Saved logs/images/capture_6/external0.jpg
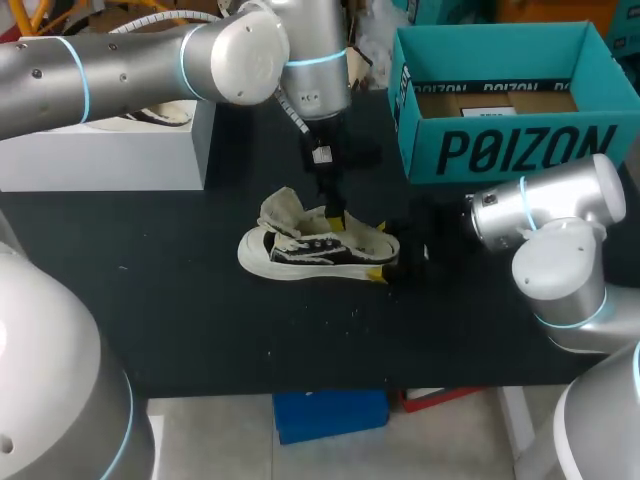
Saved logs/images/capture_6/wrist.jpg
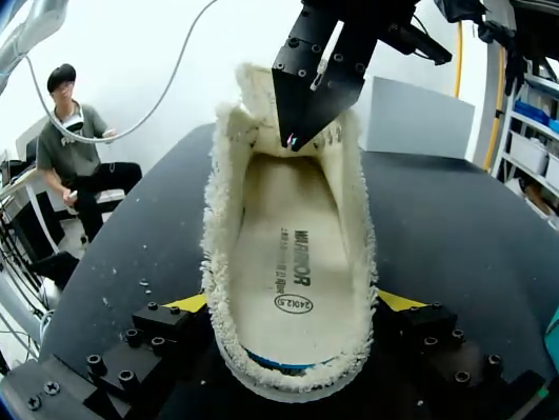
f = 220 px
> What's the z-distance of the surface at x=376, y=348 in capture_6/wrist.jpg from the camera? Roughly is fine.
about 90mm
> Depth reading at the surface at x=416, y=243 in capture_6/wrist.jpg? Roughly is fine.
about 164mm
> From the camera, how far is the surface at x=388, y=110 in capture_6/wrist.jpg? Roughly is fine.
about 335mm
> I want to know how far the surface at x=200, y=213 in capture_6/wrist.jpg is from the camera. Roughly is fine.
about 213mm
